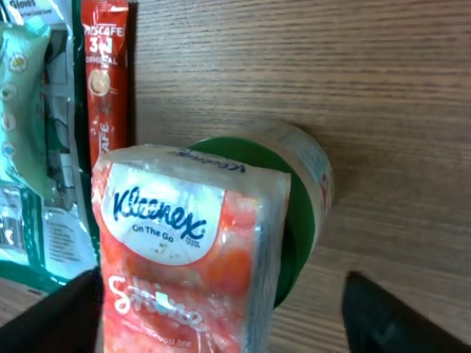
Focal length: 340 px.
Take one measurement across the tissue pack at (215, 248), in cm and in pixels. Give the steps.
Actual size ≈ 5.3 cm
Opposite edges: (100, 248), (280, 248)
Size in the image = 280 − 100 = 180 px
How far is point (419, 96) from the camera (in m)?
0.15
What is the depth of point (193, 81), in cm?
20.2
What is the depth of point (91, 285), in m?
0.09
